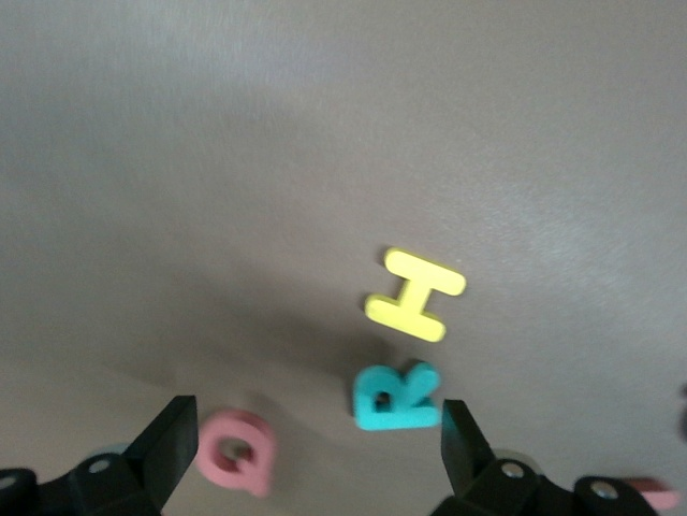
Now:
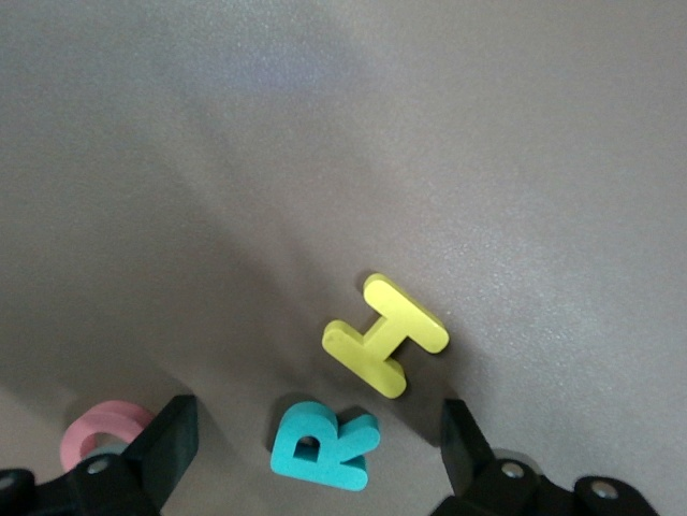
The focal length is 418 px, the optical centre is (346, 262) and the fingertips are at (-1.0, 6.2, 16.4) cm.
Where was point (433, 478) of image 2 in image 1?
[495, 400]
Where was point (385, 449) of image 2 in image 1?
[446, 385]
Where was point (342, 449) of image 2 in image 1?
[411, 395]
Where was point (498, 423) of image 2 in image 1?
[530, 336]
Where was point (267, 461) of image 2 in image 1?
[355, 422]
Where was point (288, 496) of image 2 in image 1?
[380, 446]
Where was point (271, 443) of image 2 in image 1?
[352, 406]
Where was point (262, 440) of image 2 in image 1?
[345, 407]
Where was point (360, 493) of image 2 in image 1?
[435, 427]
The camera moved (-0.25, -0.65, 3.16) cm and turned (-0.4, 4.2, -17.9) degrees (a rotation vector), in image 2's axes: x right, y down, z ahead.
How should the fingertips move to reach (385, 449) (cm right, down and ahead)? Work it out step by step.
Same point in image 1: (446, 385)
Lens distortion: small
With the camera's turn undone = (446, 385) rotated by (0.4, -4.2, 17.9) degrees = (373, 400)
Parallax in y = 400 - 449 = -49 px
Pixels from centre = 400 - 262 = 138 px
Depth = (focal length * move down - pixels from centre * move ahead) / parallax = (418 * (-0.65) - 138 * 3.16) / (-49) = (-271.7 - 436.08) / (-49) = -707.78 / (-49) = 14.4 cm
Right of the camera = (x - centre x) * depth / focal length = (385 - 346) * 14.4 / 418 = 1.3 cm
Down from the camera = (y - centre y) * depth / focal length = (449 - 262) * 14.4 / 418 = 6.4 cm
From the fingertips = (right, down, depth) - fingertips = (1.3, 6.4, 14.4) - (-1.0, 6.2, 16.4) = (2.3, 0.2, -2.0) cm
Would closing now pinch that exact spot? maybe
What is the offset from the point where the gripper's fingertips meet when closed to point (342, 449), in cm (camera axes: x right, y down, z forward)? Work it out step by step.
Same point in image 1: (411, 395)
Lens distortion: small
With the camera's turn undone = (411, 395) rotated by (0.4, -4.2, 17.9) degrees = (337, 400)
Parallax in y = 400 - 449 = -49 px
Pixels from centre = 400 - 262 = 138 px
Depth = (focal length * move down - pixels from centre * move ahead) / parallax = (418 * (-0.65) - 138 * 3.16) / (-49) = (-271.7 - 436.08) / (-49) = -707.78 / (-49) = 14.4 cm
Right of the camera = (x - centre x) * depth / focal length = (342 - 346) * 14.4 / 418 = -0.1 cm
Down from the camera = (y - centre y) * depth / focal length = (449 - 262) * 14.4 / 418 = 6.4 cm
From the fingertips = (right, down, depth) - fingertips = (-0.1, 6.4, 14.4) - (-1.0, 6.2, 16.4) = (0.9, 0.2, -2.0) cm
Would closing now pinch that exact spot? yes
